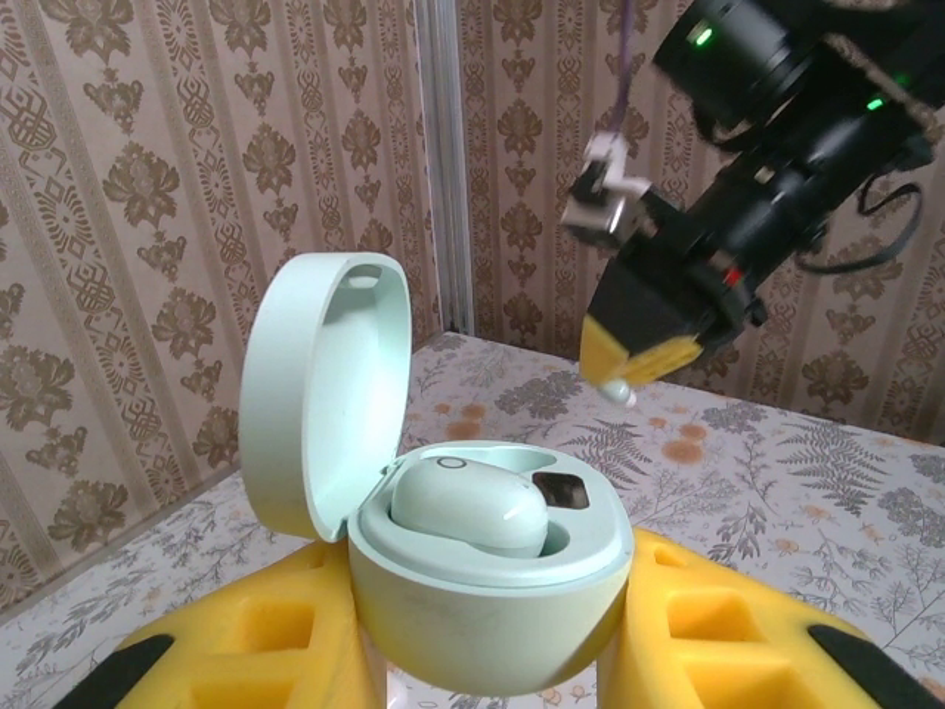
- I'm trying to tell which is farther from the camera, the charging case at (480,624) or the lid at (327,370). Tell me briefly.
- Looks like the lid.
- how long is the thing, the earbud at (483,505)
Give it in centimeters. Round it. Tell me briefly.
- About 2 cm, I think.
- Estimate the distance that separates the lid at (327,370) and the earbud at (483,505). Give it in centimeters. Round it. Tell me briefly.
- That's roughly 4 cm.
